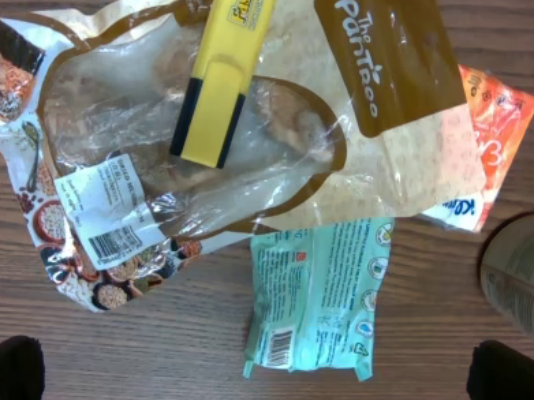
How far is the orange packet from where the picture was taken (centimetres)?
Close to 21.6 cm.
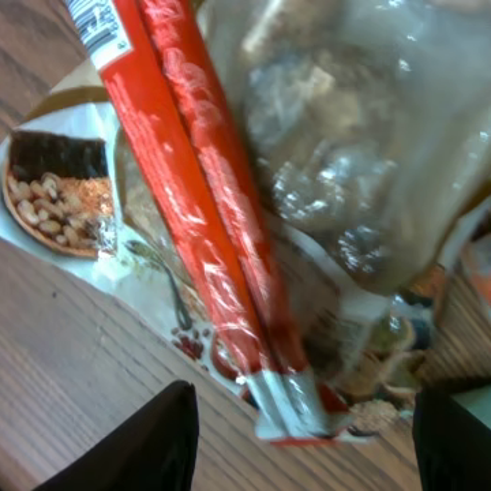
How far is the barcode at column 105, row 26 from where the picture was taken (centimetres)?
Close to 9.5 cm.
